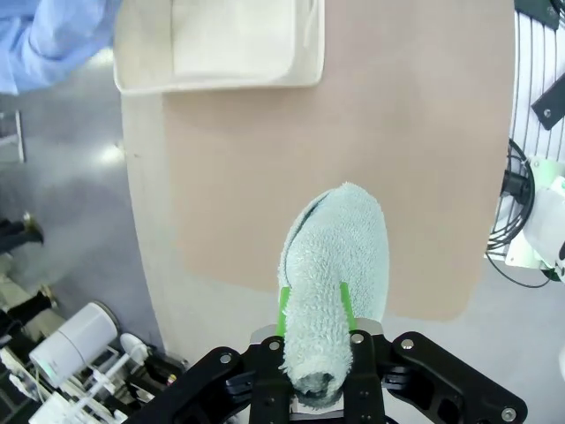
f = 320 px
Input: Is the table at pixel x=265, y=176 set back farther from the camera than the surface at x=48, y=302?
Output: No.
